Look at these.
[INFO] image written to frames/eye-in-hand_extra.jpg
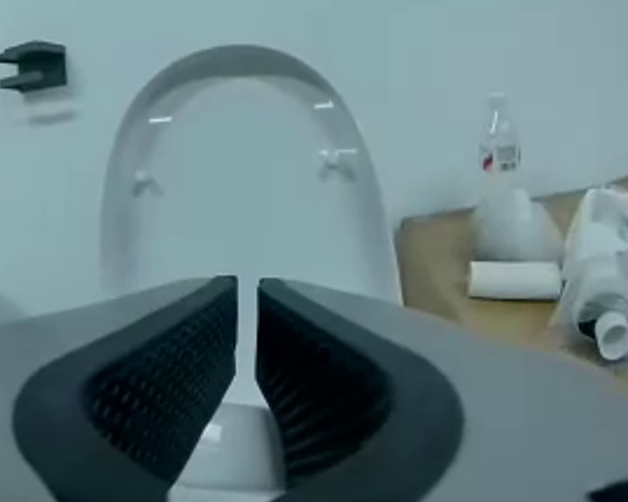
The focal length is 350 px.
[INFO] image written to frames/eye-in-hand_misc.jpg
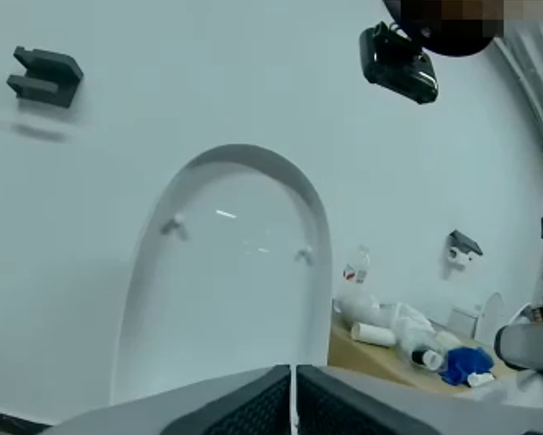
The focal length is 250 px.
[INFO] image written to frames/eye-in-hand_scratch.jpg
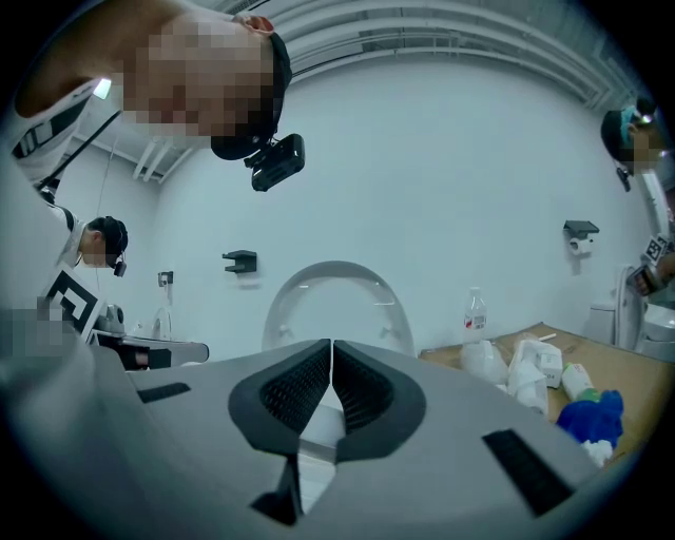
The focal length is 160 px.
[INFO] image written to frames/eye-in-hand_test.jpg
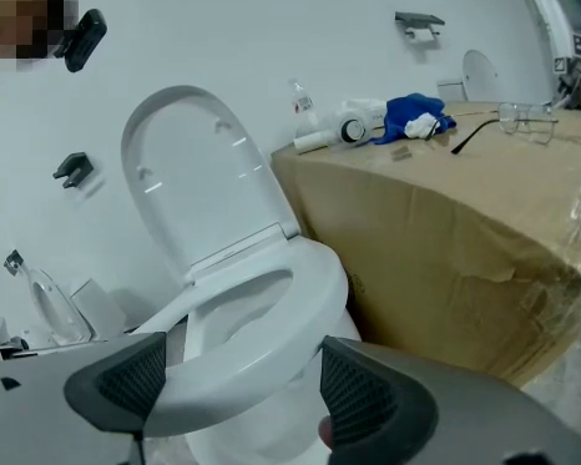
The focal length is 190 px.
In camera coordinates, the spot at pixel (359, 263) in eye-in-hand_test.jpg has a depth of 28.4 cm.
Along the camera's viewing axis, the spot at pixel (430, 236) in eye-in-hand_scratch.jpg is 53.1 cm out.
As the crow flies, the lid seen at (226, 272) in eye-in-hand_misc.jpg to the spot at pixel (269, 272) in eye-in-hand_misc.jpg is 8.3 cm.
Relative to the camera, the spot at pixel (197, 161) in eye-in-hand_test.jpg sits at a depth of 45.7 cm.
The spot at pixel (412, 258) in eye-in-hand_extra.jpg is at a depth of 56.9 cm.
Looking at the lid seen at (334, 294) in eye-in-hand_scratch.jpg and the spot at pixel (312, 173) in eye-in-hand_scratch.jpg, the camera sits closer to the lid seen at (334, 294) in eye-in-hand_scratch.jpg.
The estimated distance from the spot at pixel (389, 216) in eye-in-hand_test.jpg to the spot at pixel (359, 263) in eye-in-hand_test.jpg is 12.6 cm.
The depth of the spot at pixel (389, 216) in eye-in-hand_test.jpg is 17.5 cm.
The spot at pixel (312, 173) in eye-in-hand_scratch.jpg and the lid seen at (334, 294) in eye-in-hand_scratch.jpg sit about 62.1 cm from each other.
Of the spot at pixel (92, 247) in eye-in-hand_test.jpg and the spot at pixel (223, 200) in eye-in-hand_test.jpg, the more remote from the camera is the spot at pixel (92, 247) in eye-in-hand_test.jpg.
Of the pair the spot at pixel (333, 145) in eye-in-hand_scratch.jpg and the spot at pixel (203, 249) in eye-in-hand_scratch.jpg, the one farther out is the spot at pixel (203, 249) in eye-in-hand_scratch.jpg.
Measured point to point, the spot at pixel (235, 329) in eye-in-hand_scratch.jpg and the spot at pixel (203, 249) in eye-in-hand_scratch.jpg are 62.5 cm apart.
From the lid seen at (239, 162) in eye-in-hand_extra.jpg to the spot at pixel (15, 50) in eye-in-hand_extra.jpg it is 63.5 cm.
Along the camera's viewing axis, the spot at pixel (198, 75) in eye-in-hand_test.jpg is 53.4 cm out.
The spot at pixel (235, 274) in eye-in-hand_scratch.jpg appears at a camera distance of 80.0 cm.
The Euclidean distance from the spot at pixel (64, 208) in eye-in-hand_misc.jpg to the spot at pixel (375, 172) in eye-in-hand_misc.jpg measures 95.2 cm.
